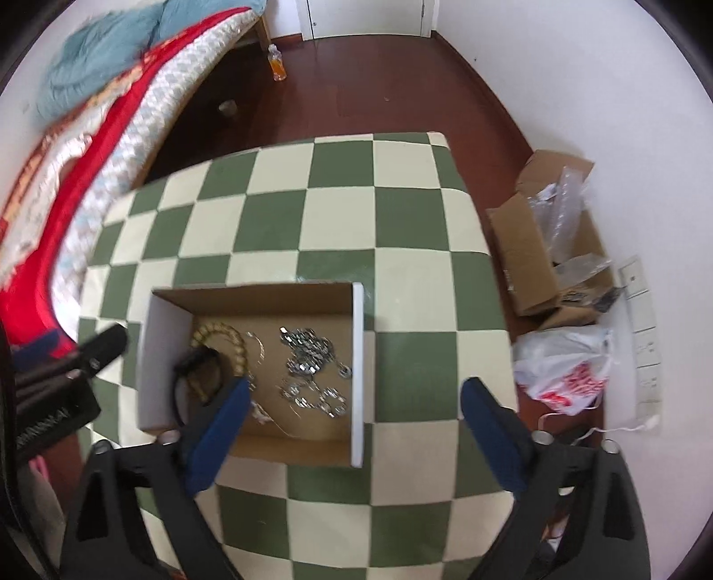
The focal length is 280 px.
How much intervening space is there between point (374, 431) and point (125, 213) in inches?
18.57

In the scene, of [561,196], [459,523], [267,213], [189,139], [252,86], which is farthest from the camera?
[252,86]

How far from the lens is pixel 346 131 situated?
914 millimetres

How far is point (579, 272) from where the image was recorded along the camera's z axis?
54.4 centimetres

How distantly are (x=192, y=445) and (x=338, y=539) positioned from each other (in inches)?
8.63

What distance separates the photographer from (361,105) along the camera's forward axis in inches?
38.06

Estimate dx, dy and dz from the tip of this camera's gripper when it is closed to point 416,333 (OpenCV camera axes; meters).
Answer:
(0.054, -0.010, 0.113)

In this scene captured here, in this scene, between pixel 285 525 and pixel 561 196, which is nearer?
pixel 285 525

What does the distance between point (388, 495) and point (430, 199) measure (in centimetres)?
30.1

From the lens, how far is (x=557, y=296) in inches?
19.55

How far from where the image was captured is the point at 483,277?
254 mm

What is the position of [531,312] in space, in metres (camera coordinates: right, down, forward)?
(0.454, 0.023, 0.600)

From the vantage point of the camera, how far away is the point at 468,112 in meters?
0.955

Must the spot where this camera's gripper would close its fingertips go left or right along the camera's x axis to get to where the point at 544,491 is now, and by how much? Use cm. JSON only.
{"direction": "right", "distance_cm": 4.6}

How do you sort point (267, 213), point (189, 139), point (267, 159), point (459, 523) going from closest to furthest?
point (459, 523)
point (267, 213)
point (267, 159)
point (189, 139)

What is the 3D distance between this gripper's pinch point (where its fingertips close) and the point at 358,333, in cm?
4.6

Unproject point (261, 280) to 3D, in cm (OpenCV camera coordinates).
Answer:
(-9.3, -2.3, 26.3)

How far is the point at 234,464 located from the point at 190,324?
146mm

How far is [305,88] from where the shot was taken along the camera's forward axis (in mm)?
1037

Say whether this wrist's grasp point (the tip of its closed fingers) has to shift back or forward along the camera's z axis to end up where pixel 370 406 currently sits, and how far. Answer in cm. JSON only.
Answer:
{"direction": "forward", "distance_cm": 9.6}

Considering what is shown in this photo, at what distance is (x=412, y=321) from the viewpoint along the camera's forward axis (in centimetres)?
24.5

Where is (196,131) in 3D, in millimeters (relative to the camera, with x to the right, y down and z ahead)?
(-781, -846, 993)

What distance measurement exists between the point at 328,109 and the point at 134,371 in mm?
1175

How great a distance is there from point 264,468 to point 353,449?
12.1cm

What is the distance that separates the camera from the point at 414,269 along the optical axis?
0.848 ft

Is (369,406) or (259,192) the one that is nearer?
(369,406)

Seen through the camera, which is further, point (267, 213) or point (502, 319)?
point (267, 213)
